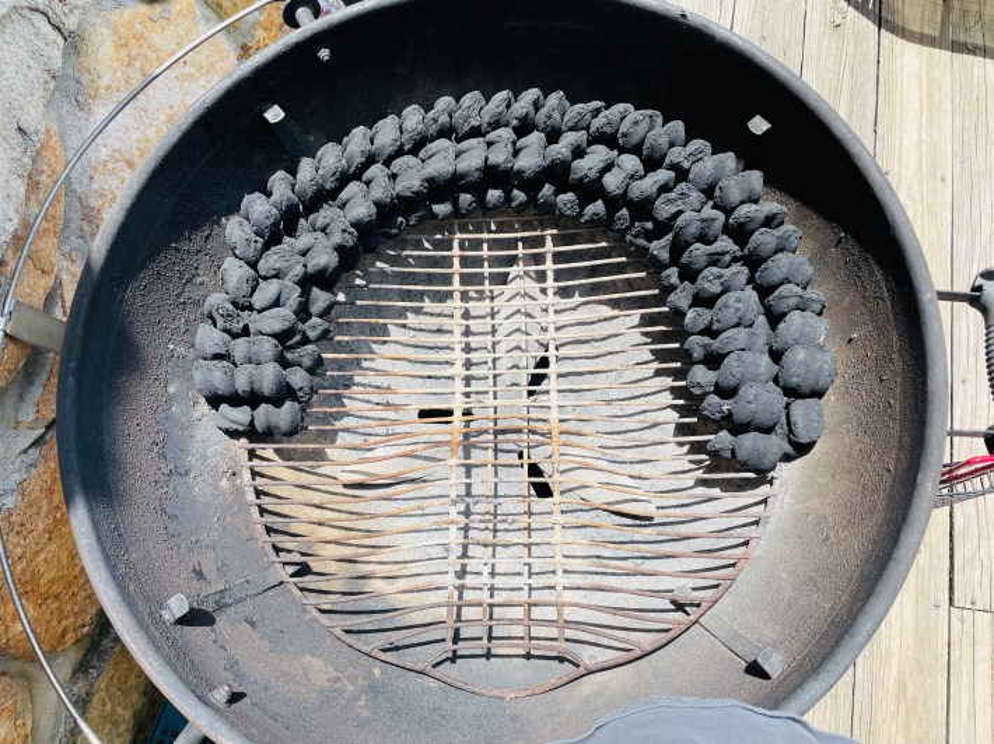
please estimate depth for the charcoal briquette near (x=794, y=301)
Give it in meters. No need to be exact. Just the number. 0.79
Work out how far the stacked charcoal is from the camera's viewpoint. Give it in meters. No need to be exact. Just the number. 0.82
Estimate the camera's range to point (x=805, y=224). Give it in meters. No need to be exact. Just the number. 0.83
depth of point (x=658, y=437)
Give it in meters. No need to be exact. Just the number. 0.88
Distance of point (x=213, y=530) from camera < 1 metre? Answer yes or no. Yes
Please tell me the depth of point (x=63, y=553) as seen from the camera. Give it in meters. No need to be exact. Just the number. 0.81
